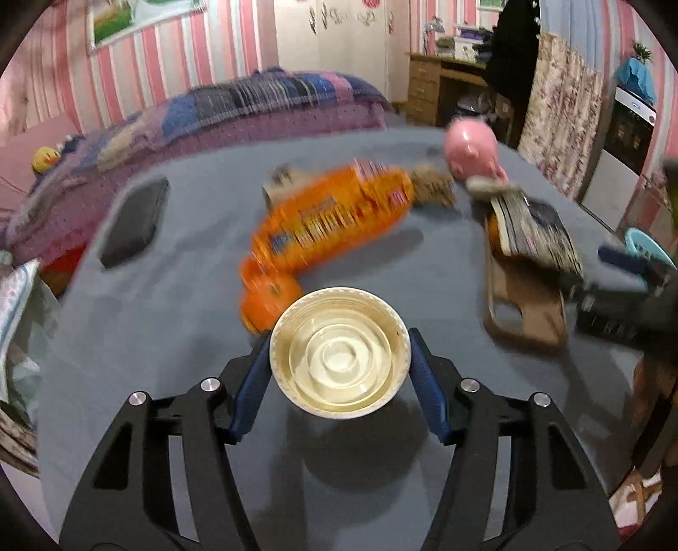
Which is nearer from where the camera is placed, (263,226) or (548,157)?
(263,226)

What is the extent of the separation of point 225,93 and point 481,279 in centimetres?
120.4

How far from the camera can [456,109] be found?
1.807 m

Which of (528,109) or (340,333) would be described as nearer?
(340,333)

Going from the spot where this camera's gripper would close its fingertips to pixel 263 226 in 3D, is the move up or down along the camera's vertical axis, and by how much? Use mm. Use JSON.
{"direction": "up", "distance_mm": 65}

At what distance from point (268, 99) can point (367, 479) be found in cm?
116.9

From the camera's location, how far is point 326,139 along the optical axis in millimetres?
372

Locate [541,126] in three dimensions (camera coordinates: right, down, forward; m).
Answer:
(0.873, -0.618, 0.740)

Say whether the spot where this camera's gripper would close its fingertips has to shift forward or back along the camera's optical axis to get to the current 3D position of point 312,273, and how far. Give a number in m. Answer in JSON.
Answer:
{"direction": "forward", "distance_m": 0.066}

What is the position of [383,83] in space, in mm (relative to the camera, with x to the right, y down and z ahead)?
(501, -2086, 2360)

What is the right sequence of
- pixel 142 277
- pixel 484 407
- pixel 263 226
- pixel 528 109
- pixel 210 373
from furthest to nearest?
1. pixel 528 109
2. pixel 142 277
3. pixel 263 226
4. pixel 210 373
5. pixel 484 407

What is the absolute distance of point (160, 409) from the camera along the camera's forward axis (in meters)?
0.060

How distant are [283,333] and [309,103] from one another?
113.2 centimetres

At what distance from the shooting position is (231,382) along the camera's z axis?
7.5cm

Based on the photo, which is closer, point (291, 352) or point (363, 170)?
point (291, 352)

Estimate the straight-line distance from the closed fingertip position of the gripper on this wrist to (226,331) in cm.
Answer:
8.3

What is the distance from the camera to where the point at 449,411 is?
0.205 feet

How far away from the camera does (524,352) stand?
0.142 m

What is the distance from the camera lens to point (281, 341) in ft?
0.353

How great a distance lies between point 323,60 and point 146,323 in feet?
8.934

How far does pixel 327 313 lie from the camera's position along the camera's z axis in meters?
0.120

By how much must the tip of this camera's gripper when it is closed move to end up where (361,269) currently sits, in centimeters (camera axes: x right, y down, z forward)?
(1.7, -3.5, 6.8)

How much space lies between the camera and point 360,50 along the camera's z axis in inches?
78.34

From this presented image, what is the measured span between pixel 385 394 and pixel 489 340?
0.100 meters

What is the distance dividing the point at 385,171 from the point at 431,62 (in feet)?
7.733

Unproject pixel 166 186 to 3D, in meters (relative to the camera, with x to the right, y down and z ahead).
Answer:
(-0.242, -0.117, 0.296)

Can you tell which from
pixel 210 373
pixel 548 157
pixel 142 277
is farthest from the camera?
pixel 548 157
